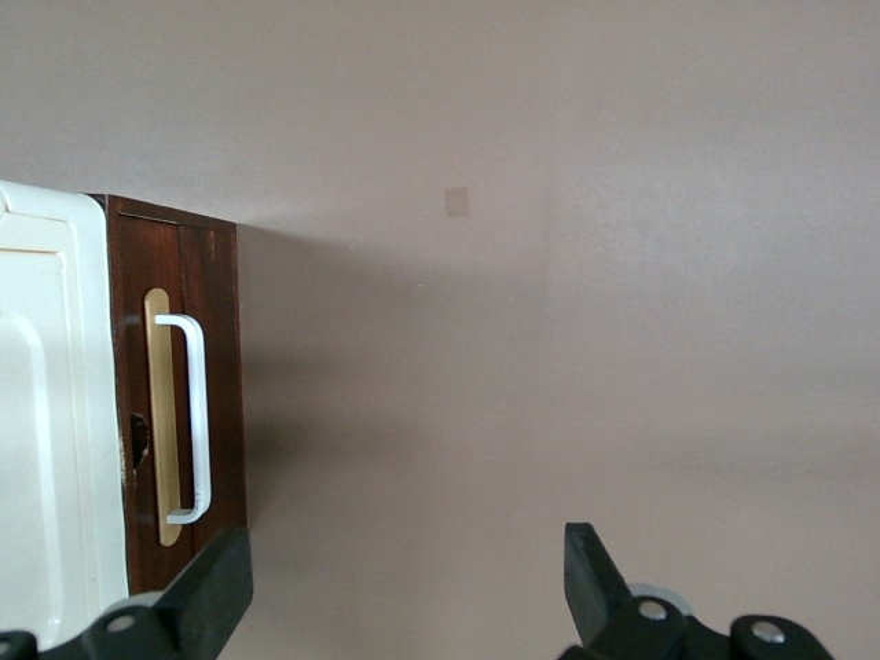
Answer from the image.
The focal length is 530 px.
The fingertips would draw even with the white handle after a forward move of 9.7 in.
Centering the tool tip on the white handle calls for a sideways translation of 7.8 in to the left.
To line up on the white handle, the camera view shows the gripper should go down.
